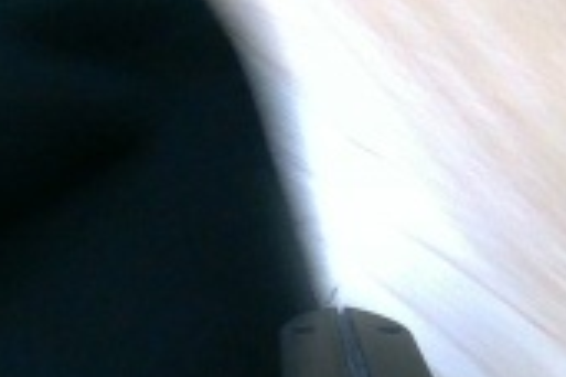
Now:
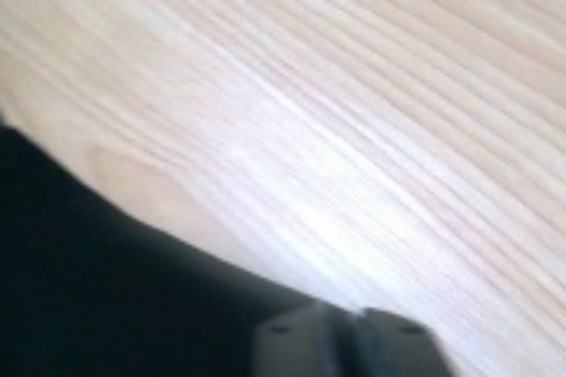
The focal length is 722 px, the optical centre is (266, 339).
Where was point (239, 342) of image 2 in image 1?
moved
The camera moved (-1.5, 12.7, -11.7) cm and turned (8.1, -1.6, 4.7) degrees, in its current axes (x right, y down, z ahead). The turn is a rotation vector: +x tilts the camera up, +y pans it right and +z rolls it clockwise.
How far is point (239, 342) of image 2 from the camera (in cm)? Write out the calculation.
Match in image 1: it moved, so can't triangulate
Depth ~ 17.3 cm
